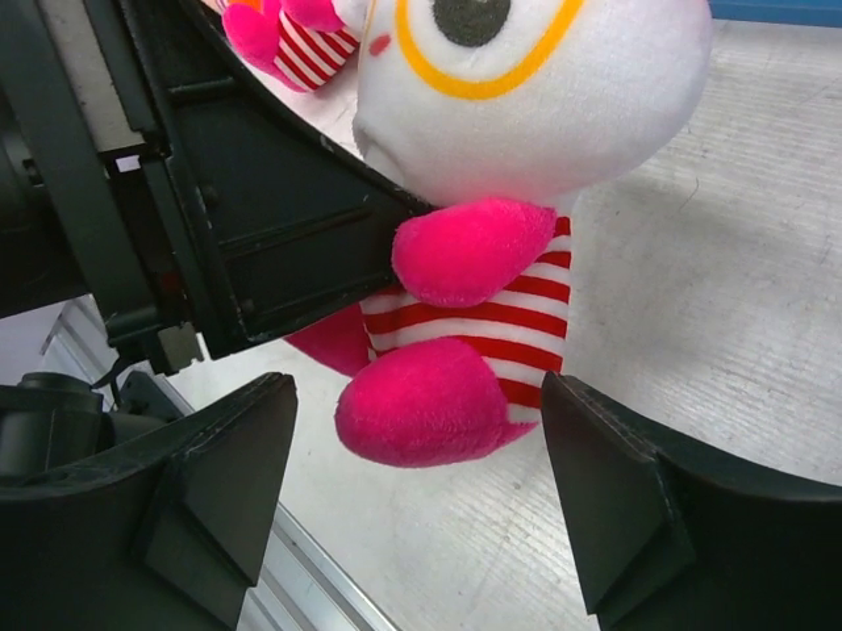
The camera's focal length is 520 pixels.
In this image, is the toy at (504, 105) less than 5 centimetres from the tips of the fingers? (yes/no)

No.

